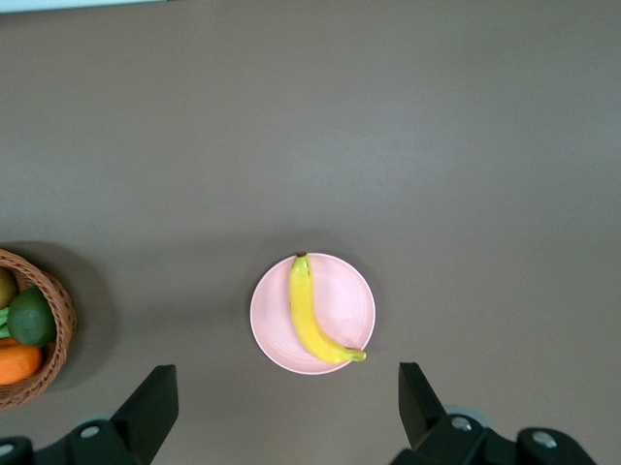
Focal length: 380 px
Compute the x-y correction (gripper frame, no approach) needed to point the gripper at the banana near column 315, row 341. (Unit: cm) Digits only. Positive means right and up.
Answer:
(1.9, -15.7)
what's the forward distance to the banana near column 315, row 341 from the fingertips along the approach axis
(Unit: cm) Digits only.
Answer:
40.9
